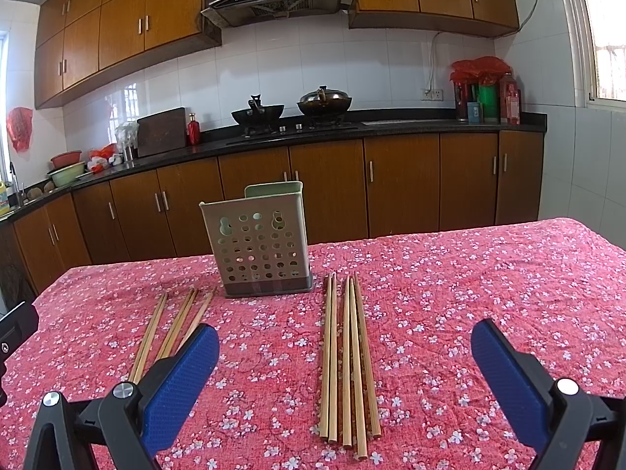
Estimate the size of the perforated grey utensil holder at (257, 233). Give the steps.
Real size ≈ 15.5 cm
Edges: (249, 185), (262, 295)
Size in the image = sqrt((262 - 249)^2 + (295 - 185)^2) = 111 px
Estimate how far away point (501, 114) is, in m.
1.73
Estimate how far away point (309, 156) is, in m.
1.49
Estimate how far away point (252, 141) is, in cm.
146.7
